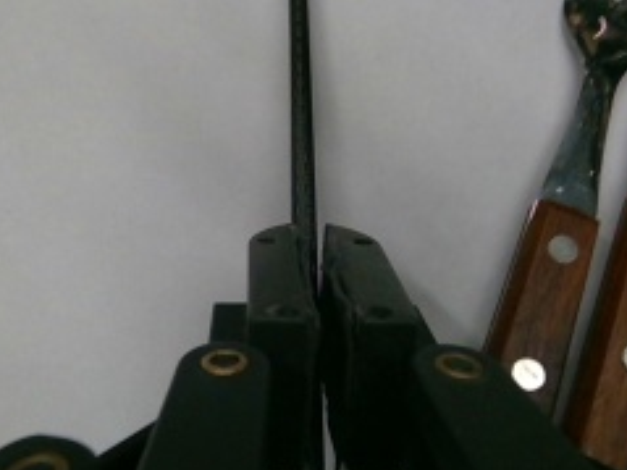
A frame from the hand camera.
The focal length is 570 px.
For the fork at (599,59) versus pixel (562,382), the deeper object is the fork at (599,59).
In camera coordinates, the black chopstick at (300,85) has a depth of 13.7 cm.
The camera is separated from pixel (358,166) by 13.3 cm.
The camera sees pixel (470,277) at a depth of 12.5 cm.
The estimated depth of pixel (74,431) from the camera is 10.8 cm.
A string stretched from pixel (358,166) to the fork at (599,59) would measure 6.5 cm.
Pixel (171,14) sits 14.4 cm from the camera.
The estimated depth of pixel (80,389) from the camera is 11.1 cm.
